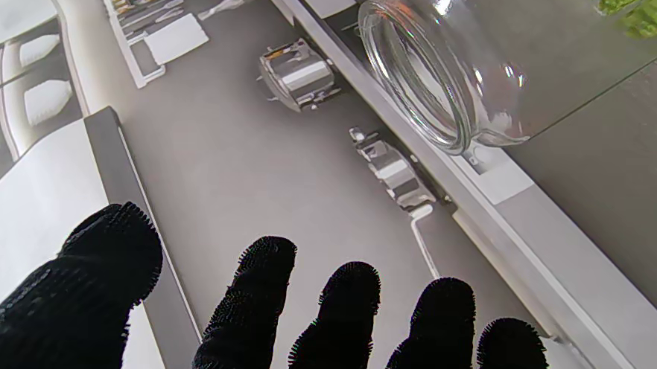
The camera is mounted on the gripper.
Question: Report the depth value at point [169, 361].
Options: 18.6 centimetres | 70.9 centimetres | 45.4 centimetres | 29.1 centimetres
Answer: 45.4 centimetres

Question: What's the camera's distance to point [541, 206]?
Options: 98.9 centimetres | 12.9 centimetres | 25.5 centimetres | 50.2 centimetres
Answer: 50.2 centimetres

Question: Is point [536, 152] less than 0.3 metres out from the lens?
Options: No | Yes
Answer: No

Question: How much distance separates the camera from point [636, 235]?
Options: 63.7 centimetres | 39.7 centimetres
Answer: 39.7 centimetres

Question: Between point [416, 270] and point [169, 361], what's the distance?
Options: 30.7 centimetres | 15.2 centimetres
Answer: 30.7 centimetres

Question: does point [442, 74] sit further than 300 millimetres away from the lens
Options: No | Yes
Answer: No

